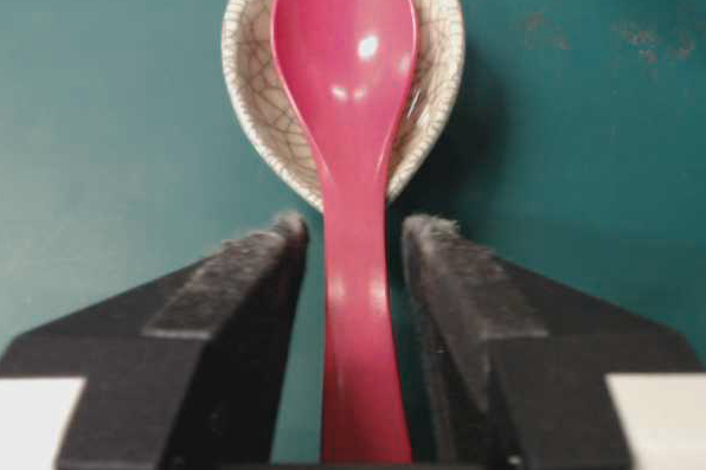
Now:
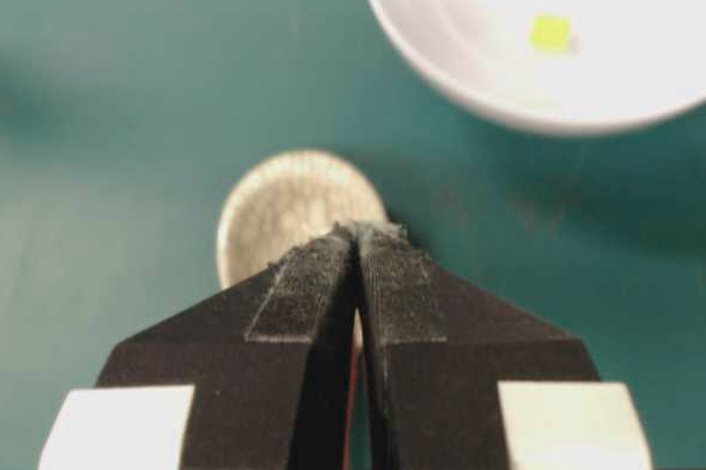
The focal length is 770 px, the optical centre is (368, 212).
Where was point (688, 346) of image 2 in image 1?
out of view
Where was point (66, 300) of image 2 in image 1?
[18, 125]
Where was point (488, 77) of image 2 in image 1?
out of view
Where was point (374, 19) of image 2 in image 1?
out of view
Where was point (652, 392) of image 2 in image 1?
out of view
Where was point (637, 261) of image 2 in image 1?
out of view
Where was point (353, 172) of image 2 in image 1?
out of view
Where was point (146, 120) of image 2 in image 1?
out of view
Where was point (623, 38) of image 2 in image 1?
out of view
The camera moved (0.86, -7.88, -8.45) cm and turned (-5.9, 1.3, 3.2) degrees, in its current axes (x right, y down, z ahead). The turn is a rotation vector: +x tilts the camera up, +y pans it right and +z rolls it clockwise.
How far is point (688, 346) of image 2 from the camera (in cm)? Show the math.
In image 1: out of view, so can't triangulate
Depth ≈ 28.9 cm
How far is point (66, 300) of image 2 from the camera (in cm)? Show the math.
In image 1: (18, 125)
Lens distortion: small
Without the rotation = (18, 125) rotated by (5.9, -1.3, -3.2) degrees = (-16, 63)
Parallax in y = 63 - 300 = -237 px
Pixels from centre = 63 - 212 = -149 px
Depth = (focal length × move down - pixels from centre × move ahead) / parallax = (770 × (-7.88) - (-149) × (-8.45)) / (-237) = (-6067.6 - 1259.05) / (-237) = -7326.65 / (-237) = 30.9 cm
